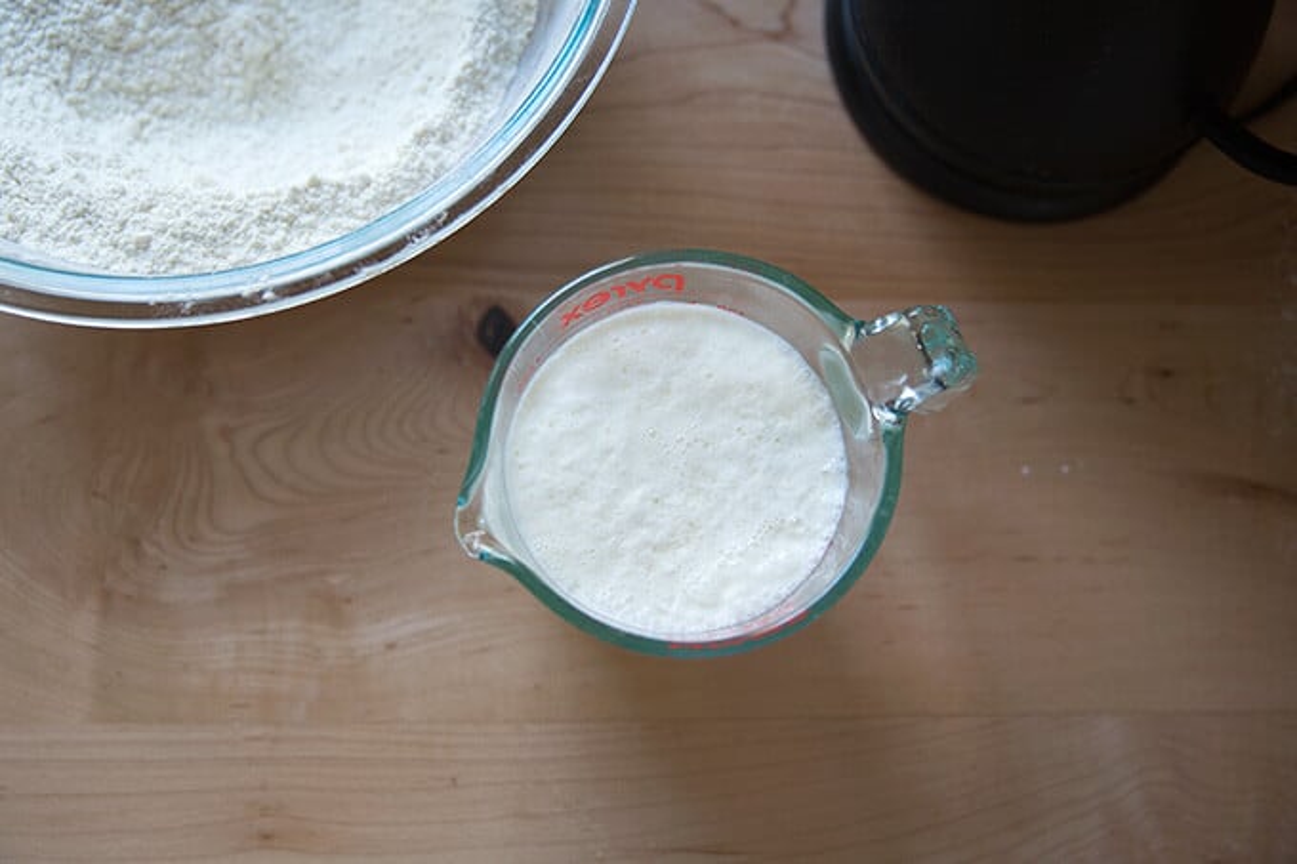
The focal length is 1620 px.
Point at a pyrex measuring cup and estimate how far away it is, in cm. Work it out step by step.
Position in the image: (821, 338)
Opposite edges: (462, 487), (973, 365)
Size in the image = √((973 - 462)² + (487 - 365)²) = 525 px
Real size ≈ 14.5 cm
Distance from the camera = focal length · real size / size in the image = 1620 · 14.5 / 525 = 44.7 cm
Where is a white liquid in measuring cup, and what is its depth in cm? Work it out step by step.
Position in the image: (674, 470)
Opposite edges: (506, 454), (845, 485)
Size in the image = √((845 - 506)² + (485 - 454)²) = 340 px
Real size ≈ 9.5 cm
Distance from the camera = focal length · real size / size in the image = 1620 · 9.5 / 340 = 45.3 cm
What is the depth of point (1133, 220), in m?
0.506
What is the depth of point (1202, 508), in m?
0.502
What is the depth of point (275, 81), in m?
0.483
